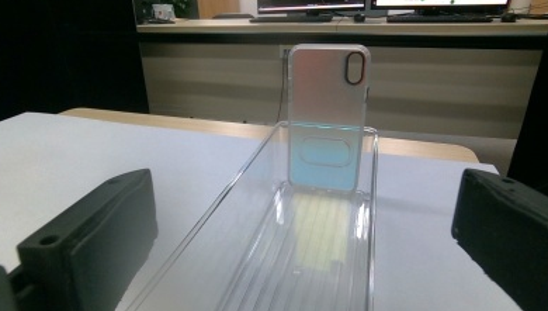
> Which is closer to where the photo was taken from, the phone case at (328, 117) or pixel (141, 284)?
pixel (141, 284)
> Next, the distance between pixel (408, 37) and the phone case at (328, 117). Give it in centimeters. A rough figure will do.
84 centimeters
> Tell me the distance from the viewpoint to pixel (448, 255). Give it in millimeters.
244 millimeters
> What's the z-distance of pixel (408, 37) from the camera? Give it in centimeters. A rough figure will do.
97 centimeters
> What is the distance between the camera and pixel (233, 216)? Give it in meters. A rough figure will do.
0.22 meters
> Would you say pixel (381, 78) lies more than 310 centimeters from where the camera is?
nope
